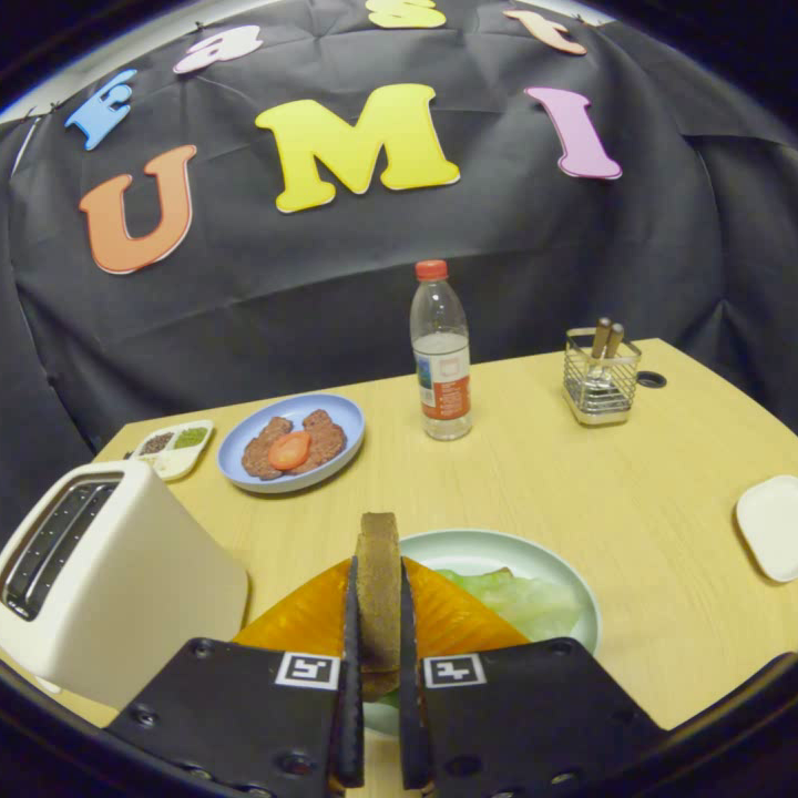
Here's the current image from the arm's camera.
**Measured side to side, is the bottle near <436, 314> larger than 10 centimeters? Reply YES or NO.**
NO

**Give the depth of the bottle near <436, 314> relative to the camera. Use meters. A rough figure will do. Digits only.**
0.36

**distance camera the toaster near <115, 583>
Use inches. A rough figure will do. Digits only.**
5

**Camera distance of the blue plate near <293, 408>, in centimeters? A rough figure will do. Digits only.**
56

